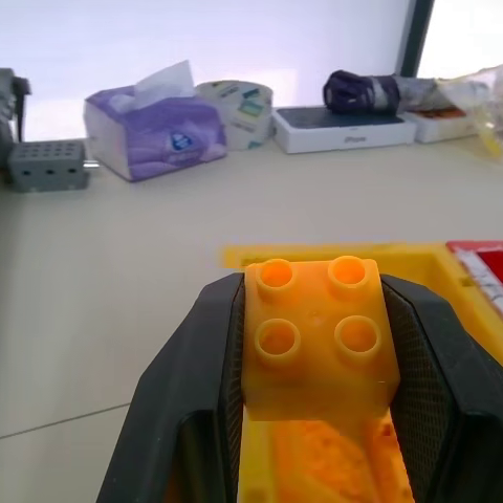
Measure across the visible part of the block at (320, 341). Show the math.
True span ~ 3.4 cm
Opposite edges: (320, 261), (320, 418)
Span in the image = 418 - 261 = 157 px
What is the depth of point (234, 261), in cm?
18.9
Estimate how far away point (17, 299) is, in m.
0.278
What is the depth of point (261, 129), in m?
0.501
